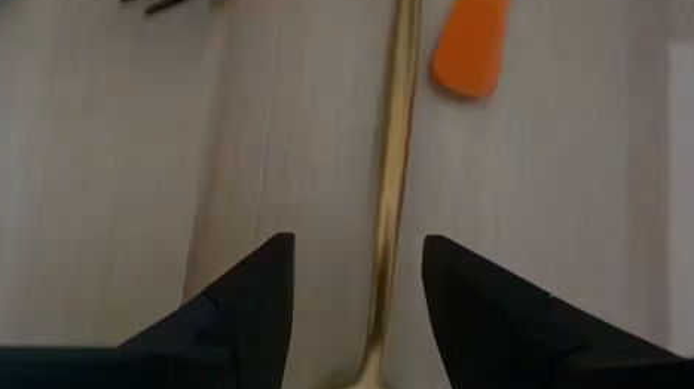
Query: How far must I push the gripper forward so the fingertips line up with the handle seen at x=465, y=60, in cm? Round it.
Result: Approx. 5cm
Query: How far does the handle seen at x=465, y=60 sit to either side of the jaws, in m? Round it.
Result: 0.03m to the right
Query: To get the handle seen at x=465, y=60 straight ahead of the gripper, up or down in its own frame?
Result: Up
